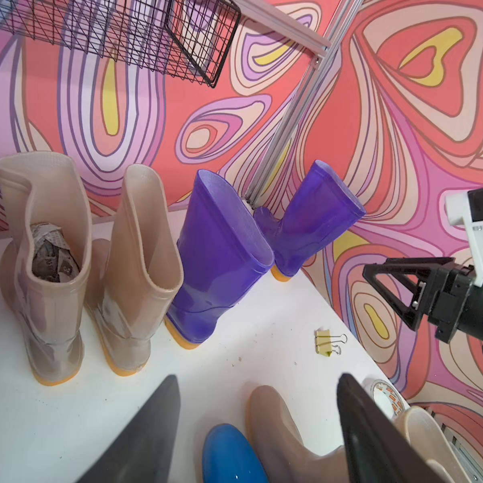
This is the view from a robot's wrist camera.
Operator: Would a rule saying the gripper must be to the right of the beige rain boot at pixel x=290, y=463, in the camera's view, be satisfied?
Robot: No.
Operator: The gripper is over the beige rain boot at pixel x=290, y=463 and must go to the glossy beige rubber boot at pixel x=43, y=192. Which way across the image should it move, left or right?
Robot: Left.
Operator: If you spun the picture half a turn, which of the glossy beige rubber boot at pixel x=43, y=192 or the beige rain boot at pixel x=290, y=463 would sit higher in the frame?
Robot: The beige rain boot.
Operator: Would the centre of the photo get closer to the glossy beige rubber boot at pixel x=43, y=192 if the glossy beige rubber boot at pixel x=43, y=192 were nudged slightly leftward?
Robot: No.
